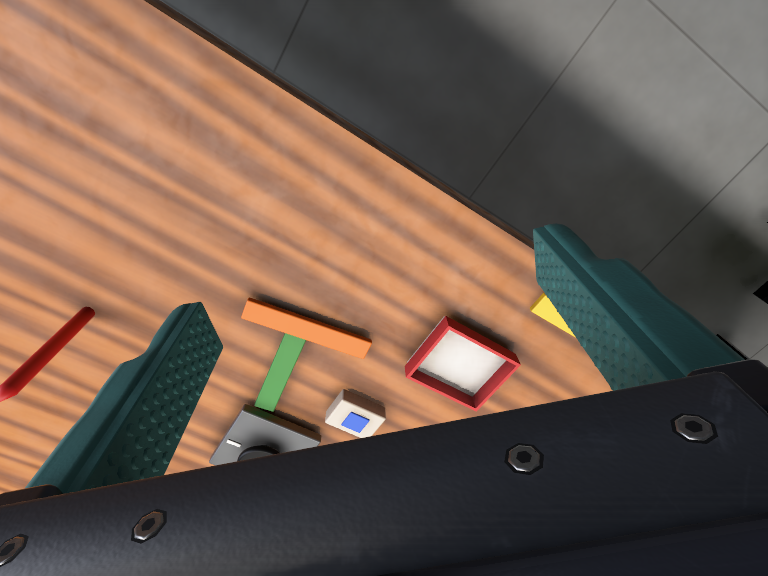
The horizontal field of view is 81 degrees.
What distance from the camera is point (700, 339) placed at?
0.085 m

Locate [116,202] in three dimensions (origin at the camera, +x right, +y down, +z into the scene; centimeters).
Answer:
(-28.8, -9.2, 48.6)

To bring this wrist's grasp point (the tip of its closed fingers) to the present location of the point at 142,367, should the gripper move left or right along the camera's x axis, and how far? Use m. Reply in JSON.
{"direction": "left", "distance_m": 0.060}

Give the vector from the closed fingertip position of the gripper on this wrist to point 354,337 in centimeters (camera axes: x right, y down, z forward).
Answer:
(-3.2, 6.0, 40.7)

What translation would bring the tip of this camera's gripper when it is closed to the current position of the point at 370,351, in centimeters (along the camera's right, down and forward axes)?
(-1.3, 8.2, 44.0)

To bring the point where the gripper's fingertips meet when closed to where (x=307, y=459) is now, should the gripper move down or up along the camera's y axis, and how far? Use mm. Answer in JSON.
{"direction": "down", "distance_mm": 24}

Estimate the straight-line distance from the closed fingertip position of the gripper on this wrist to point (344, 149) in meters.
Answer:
0.348

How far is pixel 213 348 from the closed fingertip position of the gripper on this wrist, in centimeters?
5.6

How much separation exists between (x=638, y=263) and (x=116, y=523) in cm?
156.5

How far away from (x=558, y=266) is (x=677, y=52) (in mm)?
1325

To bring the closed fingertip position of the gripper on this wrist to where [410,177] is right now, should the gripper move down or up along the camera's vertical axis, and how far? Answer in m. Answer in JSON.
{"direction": "up", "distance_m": 0.119}

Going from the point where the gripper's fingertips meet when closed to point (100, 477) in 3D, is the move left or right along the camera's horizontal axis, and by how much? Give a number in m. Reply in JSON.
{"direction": "left", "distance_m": 0.054}

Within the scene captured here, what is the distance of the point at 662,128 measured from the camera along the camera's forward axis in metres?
1.198

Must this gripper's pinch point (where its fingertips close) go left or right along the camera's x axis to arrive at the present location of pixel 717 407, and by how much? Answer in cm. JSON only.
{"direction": "right", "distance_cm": 4.7}

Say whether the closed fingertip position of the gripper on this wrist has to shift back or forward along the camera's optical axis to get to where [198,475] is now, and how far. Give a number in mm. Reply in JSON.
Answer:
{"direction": "back", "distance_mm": 86}

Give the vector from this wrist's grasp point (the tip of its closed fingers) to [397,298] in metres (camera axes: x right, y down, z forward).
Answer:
(0.022, 0.012, 0.403)

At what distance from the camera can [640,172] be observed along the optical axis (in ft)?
4.113

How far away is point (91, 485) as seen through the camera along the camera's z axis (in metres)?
0.091

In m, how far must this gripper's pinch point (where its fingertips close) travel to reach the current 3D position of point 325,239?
0.372

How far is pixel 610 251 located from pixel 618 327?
1428mm
